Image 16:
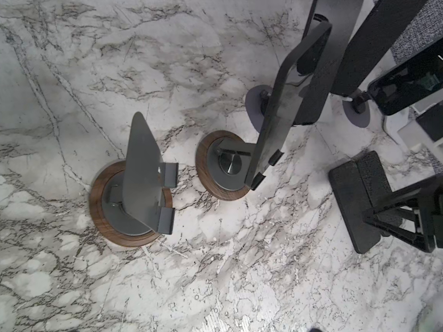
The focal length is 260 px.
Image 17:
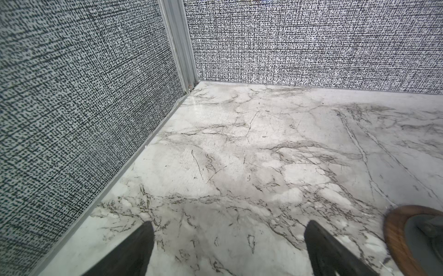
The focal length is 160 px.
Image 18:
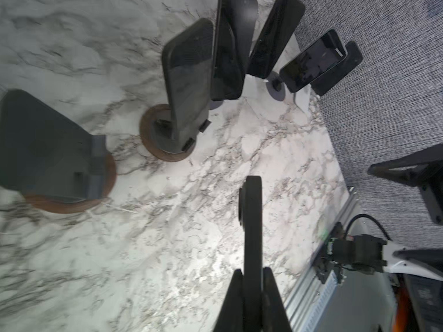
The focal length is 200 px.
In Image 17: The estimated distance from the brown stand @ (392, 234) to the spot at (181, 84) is 514 mm.
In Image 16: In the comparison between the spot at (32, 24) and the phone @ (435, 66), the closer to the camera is the spot at (32, 24).
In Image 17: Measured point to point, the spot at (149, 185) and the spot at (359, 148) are 322 mm apart.
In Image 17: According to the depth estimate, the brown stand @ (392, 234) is 159 mm from the camera.
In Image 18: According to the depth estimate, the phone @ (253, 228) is 80 mm from the camera.
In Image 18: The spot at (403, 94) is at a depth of 527 mm.
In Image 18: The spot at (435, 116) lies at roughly 488 mm from the camera.
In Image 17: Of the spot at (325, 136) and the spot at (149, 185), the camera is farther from the spot at (325, 136).
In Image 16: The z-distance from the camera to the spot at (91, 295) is 239 mm.
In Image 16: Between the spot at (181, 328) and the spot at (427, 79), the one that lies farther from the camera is the spot at (427, 79).
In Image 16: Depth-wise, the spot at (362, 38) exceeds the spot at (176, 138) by 68 mm.
